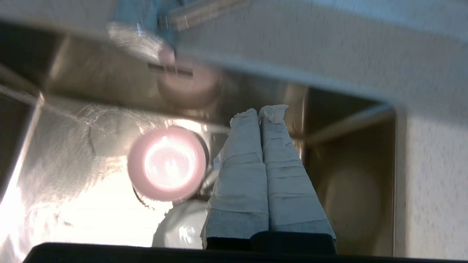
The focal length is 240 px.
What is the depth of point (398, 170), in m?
0.254
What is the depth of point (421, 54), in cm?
28.3
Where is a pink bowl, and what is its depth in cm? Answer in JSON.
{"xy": [166, 164], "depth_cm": 40.8}
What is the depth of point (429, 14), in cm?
28.4
